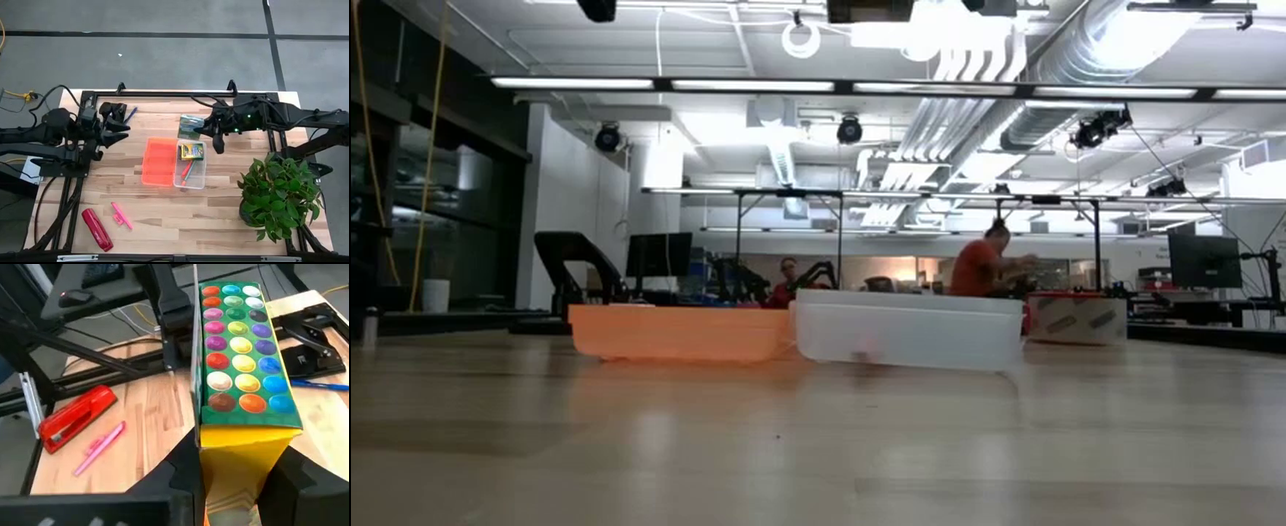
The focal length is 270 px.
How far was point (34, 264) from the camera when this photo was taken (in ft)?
9.569

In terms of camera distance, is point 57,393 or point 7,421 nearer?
point 57,393

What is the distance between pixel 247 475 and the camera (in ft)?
0.244

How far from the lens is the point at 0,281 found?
8.517 feet

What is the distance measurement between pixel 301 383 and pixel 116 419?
1.316 ft

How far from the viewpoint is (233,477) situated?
0.246 ft

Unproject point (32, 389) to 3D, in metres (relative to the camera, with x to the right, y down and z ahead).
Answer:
(-0.314, -0.013, 0.640)

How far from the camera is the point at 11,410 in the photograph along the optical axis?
0.722 meters

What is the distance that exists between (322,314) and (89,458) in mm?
633

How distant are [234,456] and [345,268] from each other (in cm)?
296.3

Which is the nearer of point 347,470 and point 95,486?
point 347,470

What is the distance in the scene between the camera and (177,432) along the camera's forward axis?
544 mm

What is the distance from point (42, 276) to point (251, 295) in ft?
11.252

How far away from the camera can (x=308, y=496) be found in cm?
5.4

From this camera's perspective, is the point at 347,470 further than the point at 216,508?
Yes

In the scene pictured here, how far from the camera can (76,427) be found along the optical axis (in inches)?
23.75

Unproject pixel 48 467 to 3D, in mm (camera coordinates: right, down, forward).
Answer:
(-249, 144, 571)

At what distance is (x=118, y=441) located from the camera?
1.863 feet

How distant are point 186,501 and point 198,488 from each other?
13 mm

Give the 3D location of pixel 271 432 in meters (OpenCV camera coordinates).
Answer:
(0.023, 0.009, 0.062)

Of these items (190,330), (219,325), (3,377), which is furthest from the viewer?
(3,377)

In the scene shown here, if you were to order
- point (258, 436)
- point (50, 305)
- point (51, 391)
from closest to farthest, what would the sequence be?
point (258, 436) < point (51, 391) < point (50, 305)

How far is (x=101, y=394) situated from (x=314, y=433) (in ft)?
1.465
